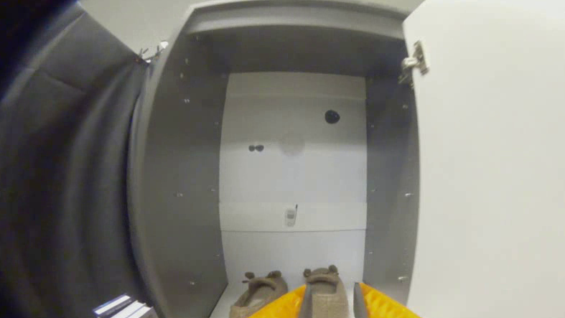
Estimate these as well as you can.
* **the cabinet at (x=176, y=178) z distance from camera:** 32.3 centimetres
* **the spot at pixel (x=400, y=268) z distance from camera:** 29.5 centimetres
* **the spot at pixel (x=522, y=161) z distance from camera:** 11.0 centimetres
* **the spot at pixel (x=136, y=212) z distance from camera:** 22.4 centimetres
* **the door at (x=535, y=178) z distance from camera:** 9.4 centimetres
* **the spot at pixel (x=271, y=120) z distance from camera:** 57.8 centimetres
